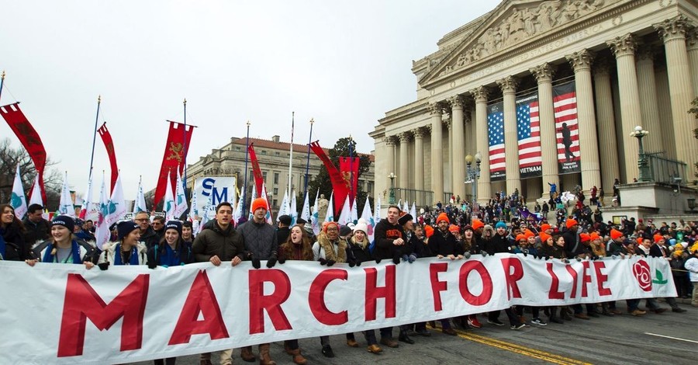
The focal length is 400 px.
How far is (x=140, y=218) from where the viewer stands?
5719mm

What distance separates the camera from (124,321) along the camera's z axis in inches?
186

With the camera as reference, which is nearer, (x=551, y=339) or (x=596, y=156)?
(x=551, y=339)

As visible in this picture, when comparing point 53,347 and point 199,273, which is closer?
point 53,347

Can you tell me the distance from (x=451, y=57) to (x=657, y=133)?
18.2 m

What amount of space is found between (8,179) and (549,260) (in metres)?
54.4

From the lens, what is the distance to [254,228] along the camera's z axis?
5793mm

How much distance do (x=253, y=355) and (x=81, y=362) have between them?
2213 millimetres

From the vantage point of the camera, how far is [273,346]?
6.44m

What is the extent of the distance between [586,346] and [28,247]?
8335mm

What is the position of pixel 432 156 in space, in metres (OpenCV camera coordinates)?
(8.58, -2.67, 41.19)

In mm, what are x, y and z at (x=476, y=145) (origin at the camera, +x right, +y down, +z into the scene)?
(11763, -3397, 36906)

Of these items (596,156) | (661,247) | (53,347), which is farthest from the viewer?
(596,156)

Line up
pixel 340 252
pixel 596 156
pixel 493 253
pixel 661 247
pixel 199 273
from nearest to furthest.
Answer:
pixel 199 273
pixel 340 252
pixel 493 253
pixel 661 247
pixel 596 156

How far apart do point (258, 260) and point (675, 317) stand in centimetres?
992

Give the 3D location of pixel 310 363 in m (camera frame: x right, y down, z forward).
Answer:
(-0.53, 2.47, 5.48)

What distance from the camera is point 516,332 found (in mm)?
7336

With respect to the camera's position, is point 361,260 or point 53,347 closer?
point 53,347

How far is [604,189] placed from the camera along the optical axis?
29.7 m

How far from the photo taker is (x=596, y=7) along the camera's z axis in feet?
92.5

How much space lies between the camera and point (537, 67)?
31.2m

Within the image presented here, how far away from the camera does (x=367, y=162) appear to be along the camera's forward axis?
62.7 m

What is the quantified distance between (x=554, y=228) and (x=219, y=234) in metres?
10.5
